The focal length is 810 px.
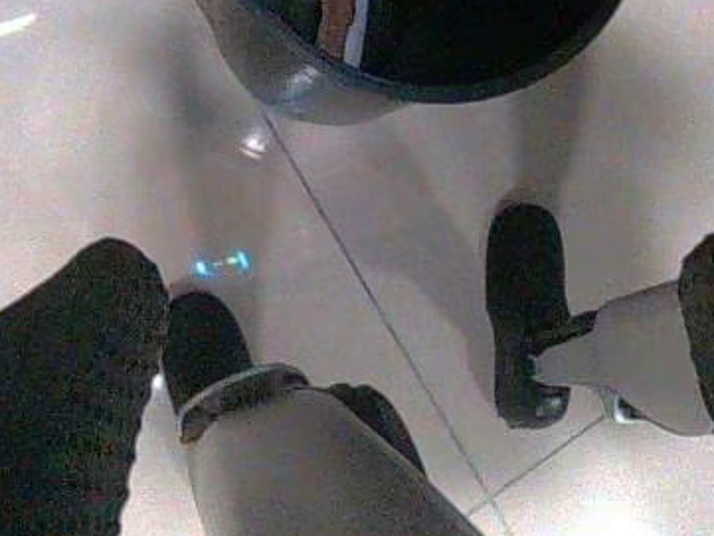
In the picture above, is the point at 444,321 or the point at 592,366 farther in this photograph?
the point at 444,321

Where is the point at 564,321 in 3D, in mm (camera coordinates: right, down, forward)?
(169, 44, 657)

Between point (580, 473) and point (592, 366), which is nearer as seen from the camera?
point (592, 366)

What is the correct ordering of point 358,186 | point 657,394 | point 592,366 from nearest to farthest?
point 657,394
point 592,366
point 358,186

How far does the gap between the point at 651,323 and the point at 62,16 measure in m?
0.469

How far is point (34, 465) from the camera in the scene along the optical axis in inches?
2.67

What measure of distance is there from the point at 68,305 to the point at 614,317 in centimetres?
47.8

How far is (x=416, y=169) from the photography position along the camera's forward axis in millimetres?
659

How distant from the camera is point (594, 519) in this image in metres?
0.708

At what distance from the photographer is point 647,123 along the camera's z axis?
0.697m

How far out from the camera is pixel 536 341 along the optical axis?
0.633m

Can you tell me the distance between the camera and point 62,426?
72 mm

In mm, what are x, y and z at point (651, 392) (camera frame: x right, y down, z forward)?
(172, 73, 474)

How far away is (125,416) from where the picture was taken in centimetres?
8.7

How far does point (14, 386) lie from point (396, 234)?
1.948 feet

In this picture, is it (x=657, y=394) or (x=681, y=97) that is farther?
(x=681, y=97)

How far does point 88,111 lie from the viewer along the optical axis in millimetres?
601

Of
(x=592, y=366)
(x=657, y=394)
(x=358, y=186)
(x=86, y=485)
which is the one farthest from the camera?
(x=358, y=186)

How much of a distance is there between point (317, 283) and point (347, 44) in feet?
0.635

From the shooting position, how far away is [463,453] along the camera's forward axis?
26.92 inches

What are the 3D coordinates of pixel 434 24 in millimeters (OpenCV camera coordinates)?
(62, -196, 634)

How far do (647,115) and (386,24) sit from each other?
24.7 cm

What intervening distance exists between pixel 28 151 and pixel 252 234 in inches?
7.07
